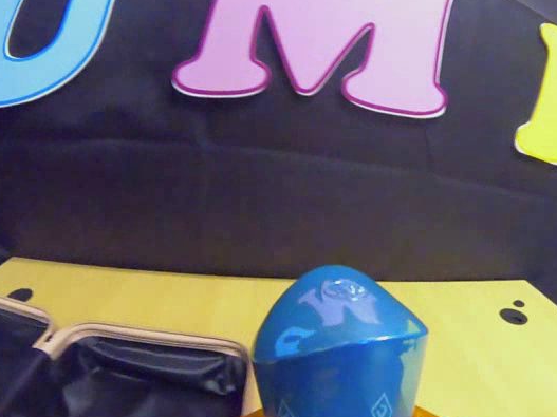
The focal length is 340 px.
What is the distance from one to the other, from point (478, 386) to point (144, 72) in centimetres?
61.1

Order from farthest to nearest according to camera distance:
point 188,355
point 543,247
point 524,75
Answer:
point 543,247, point 524,75, point 188,355

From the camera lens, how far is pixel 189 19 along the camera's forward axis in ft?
1.15

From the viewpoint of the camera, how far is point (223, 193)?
0.45 meters

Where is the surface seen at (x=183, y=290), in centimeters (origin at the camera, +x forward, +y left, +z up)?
(48.7, 14.8, -13.7)

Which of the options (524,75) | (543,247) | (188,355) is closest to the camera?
(188,355)

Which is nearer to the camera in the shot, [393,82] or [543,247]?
[393,82]

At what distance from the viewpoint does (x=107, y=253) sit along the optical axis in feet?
1.62

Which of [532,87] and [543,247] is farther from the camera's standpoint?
[543,247]

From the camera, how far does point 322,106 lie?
0.41m

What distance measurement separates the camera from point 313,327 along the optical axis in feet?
0.24

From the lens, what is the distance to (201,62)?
37.5 cm

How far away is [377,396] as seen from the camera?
0.07 metres

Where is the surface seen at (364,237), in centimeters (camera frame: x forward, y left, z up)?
(48.1, -12.5, -4.7)

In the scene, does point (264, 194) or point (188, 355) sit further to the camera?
point (264, 194)

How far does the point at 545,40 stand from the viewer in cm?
34.7

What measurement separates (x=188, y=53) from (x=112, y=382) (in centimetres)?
42.5

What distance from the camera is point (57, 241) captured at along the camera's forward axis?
48.2 cm

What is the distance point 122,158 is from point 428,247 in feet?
1.56

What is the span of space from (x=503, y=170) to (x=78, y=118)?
624 mm

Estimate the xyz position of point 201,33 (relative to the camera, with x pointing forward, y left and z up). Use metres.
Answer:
(0.359, 0.104, 0.245)

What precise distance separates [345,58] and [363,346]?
1.324 ft

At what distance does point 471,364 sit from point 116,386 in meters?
0.43
